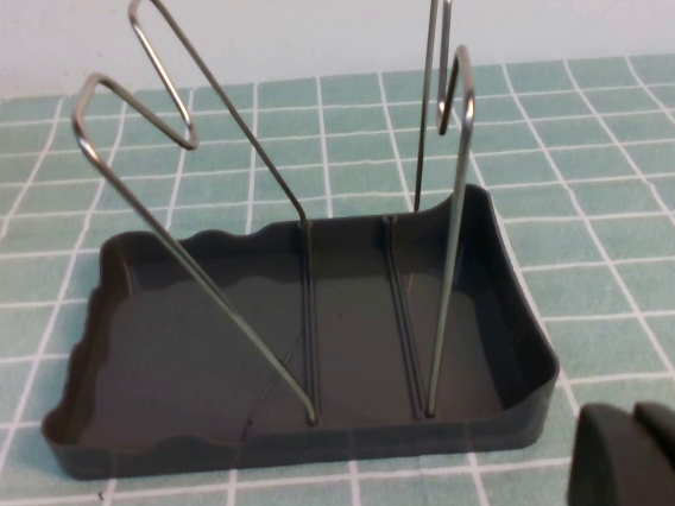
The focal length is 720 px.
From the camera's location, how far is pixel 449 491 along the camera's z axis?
303mm

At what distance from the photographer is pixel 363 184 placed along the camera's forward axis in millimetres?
489

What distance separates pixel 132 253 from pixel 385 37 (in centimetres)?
30.5

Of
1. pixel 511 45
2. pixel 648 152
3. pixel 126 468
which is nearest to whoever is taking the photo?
pixel 126 468

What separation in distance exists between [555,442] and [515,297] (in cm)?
7.8

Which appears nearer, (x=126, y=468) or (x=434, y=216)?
(x=126, y=468)

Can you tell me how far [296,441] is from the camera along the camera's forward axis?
305 mm

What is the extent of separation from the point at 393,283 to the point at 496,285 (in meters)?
0.056

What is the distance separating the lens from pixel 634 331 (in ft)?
1.246

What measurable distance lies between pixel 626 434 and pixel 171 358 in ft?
0.944

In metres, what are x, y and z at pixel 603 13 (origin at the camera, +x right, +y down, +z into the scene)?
(0.224, -0.202, 0.615)

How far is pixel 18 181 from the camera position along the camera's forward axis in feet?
1.611

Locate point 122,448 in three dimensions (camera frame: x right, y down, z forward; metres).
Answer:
(-0.094, 0.086, 0.318)

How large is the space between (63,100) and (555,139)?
38.4 cm

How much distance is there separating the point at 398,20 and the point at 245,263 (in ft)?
0.926

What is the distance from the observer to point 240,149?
1.723 feet

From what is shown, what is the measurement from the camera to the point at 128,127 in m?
0.548

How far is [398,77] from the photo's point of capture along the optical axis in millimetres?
614

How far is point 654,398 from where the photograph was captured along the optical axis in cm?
34.5

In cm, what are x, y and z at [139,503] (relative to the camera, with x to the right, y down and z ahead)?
(-8.1, 10.3, 29.7)

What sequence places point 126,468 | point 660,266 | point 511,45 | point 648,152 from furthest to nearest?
point 511,45 → point 648,152 → point 660,266 → point 126,468

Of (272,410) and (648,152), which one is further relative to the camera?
(648,152)

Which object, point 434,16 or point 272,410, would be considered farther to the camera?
point 434,16
